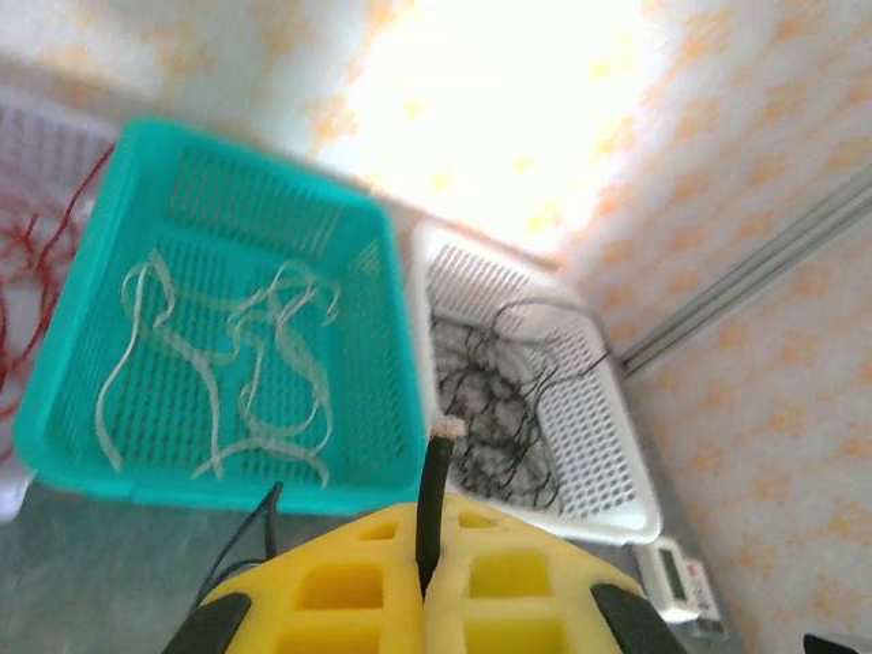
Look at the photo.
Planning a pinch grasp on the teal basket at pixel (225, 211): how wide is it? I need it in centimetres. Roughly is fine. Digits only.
26

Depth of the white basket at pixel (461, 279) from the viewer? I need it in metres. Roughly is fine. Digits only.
0.67

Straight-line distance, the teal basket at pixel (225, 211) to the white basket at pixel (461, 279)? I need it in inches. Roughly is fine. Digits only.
11

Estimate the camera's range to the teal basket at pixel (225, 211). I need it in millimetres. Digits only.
550

